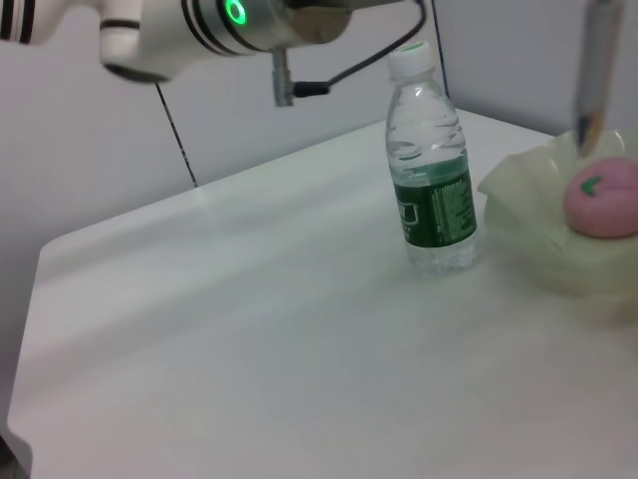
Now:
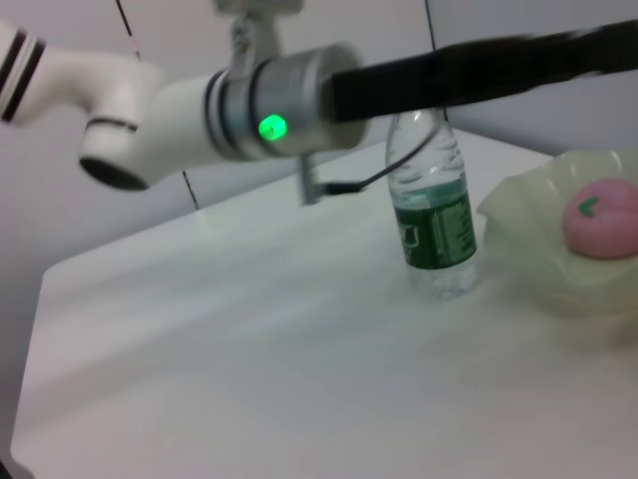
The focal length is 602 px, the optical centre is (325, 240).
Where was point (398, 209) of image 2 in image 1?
[398, 186]
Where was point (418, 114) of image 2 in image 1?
[419, 89]
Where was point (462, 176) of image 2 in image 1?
[463, 153]
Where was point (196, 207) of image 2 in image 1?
[195, 185]
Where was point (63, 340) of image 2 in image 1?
[61, 315]
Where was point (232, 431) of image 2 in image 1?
[230, 405]
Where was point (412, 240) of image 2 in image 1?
[411, 218]
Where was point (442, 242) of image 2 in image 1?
[441, 220]
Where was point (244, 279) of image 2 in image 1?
[243, 256]
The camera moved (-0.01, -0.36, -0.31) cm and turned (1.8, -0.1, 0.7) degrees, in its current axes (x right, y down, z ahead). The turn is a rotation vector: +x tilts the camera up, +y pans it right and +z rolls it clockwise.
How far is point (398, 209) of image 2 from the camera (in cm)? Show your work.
In image 1: (398, 186)
Lens distortion: small
With the camera's turn undone = (398, 186) rotated by (-1.8, 0.1, -0.7) degrees = (398, 204)
Disparity in y = 204 - 209 = -5 px, too small to triangulate
Depth by eye ~ 48.2 cm
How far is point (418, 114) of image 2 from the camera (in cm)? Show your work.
In image 1: (419, 89)
Lens distortion: small
With the camera's turn undone = (419, 89) rotated by (-1.8, 0.1, -0.7) degrees = (418, 108)
Disparity in y = 108 - 114 = -6 px, too small to triangulate
Depth by eye ~ 44.9 cm
